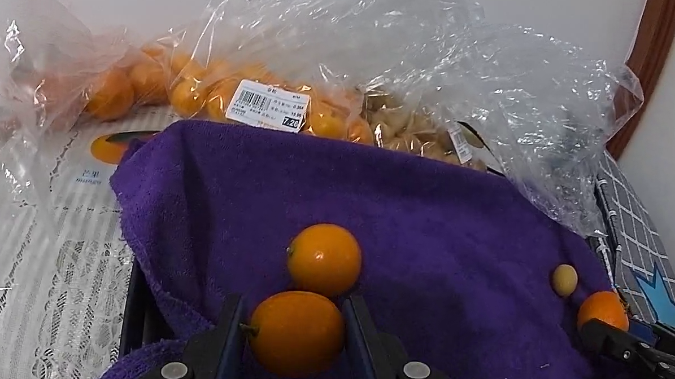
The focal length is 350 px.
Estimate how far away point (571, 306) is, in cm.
20.3
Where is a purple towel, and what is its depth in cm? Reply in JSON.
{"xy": [461, 259], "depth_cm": 21.2}
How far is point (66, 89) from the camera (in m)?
0.181
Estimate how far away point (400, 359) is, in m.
0.081
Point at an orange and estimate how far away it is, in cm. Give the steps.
Pixel: (326, 254)
Edges: (287, 259), (361, 259)
Apparent size = 361 - 287 = 74 px
Physical size ≈ 3.4 cm
Depth = focal length × physical size / apparent size = 350 × 3.4 / 74 = 16.1 cm
